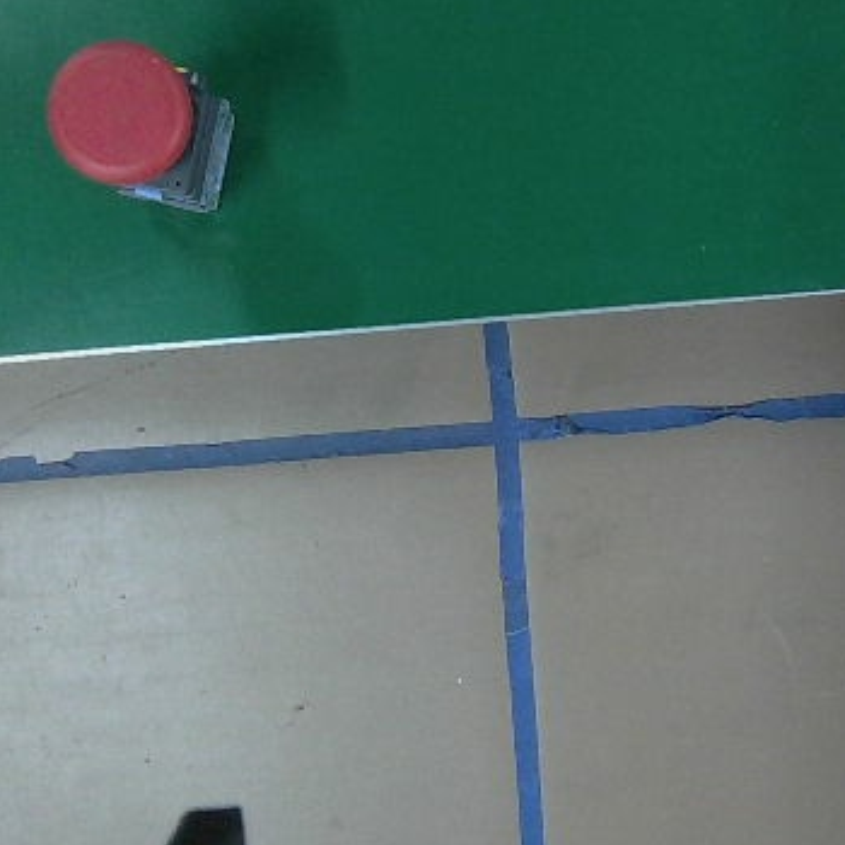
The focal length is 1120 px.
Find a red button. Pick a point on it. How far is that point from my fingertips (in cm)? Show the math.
Where the fingertips would meet: pixel (579, 824), depth ~ 16.0 cm
Red button: pixel (119, 105), depth ~ 30.7 cm
Ahead = object depth - fingertip depth = 30.7 - 16.0 = 14.7 cm
Right of the fingertips ~ -11.5 cm
Down from the fingertips ~ -14.4 cm
Straight-line distance = sqrt(ahead**2 + right**2 + down**2) = sqrt(14.7**2 + (-11.5)**2 + (-14.4)**2) = 23.6 cm
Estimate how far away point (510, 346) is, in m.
0.457
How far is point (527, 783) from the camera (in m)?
0.479
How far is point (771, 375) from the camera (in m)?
0.462
